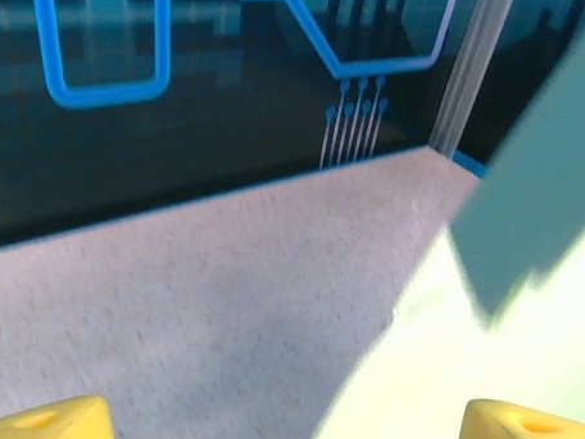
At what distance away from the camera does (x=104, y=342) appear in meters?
0.45

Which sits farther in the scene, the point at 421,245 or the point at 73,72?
the point at 421,245

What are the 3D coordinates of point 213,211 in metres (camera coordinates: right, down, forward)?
(-0.102, -0.010, 0.647)

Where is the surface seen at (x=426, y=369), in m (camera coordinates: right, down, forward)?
(0.055, 0.061, 0.203)

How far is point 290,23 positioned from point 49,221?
37.7cm

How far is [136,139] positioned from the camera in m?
0.58

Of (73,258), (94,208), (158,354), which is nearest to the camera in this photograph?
(158,354)

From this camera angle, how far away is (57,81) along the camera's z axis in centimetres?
49.7

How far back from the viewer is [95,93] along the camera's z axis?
528mm

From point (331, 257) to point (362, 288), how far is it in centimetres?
5.9

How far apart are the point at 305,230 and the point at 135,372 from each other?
0.955 ft

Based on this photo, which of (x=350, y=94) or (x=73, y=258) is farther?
(x=350, y=94)

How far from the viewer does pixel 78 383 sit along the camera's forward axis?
1.341 feet

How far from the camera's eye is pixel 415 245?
0.65 m

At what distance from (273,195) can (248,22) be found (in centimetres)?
22.7

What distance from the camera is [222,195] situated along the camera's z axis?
683 millimetres

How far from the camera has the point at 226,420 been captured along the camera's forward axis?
1.319 ft

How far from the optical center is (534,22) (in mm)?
783

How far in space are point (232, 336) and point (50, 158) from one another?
0.28 meters

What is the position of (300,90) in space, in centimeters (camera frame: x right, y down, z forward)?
(1.1, -17.7, 69.7)

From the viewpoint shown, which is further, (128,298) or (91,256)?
(91,256)

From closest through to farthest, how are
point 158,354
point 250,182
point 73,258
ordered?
point 158,354 → point 73,258 → point 250,182

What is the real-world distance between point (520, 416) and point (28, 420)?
7.9 centimetres
